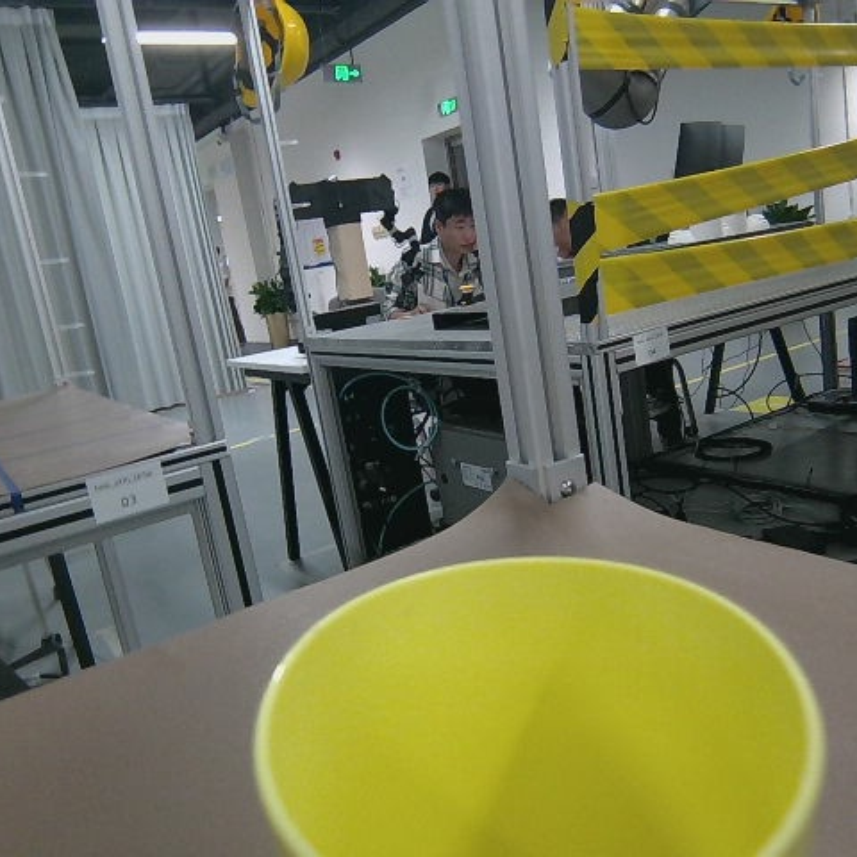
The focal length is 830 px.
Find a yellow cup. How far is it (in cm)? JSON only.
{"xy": [556, 706], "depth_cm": 13.6}
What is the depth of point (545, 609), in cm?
13.5
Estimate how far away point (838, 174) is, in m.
1.61
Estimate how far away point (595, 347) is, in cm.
131.0
